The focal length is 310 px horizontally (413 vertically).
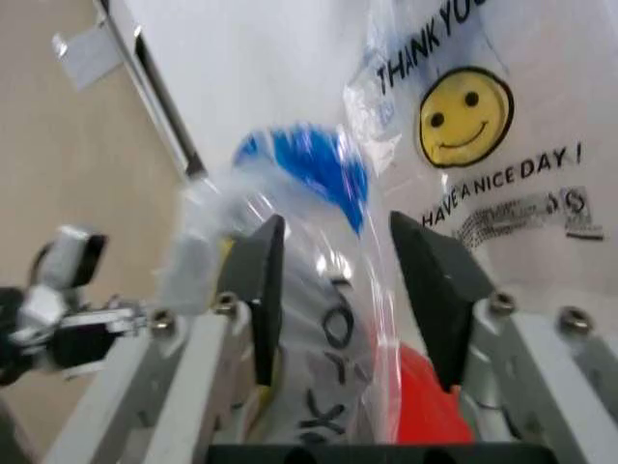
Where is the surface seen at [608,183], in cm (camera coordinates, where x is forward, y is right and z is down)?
(27.6, 27.0, -3.3)

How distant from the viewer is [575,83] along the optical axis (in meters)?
0.26

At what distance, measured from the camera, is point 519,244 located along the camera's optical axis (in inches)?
15.06

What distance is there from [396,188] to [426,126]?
6.8cm

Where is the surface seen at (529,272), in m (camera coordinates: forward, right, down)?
(0.389, 0.281, 0.036)

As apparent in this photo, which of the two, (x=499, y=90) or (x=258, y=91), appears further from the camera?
(x=258, y=91)

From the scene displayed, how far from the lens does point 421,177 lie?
39.5 centimetres

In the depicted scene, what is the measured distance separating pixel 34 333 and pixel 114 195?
1863 mm

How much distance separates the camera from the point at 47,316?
0.27m

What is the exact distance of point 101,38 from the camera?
73.73 inches

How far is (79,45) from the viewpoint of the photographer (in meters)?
1.80

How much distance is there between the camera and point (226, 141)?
82.2 cm

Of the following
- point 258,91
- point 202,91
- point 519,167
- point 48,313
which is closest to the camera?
point 48,313

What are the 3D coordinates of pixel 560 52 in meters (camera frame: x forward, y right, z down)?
(0.260, 0.214, -0.114)

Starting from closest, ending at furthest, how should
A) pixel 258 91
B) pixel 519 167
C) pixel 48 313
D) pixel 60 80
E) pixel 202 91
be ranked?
pixel 48 313, pixel 519 167, pixel 258 91, pixel 202 91, pixel 60 80

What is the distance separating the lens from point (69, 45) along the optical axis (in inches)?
69.91

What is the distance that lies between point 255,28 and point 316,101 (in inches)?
6.41

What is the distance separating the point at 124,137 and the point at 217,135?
1.41 meters

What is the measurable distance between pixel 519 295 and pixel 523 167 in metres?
0.15

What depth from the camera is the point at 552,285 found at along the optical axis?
1.226 feet

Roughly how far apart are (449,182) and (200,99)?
2.205 ft

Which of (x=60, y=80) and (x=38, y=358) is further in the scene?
(x=60, y=80)

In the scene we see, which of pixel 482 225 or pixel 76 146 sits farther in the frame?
pixel 76 146
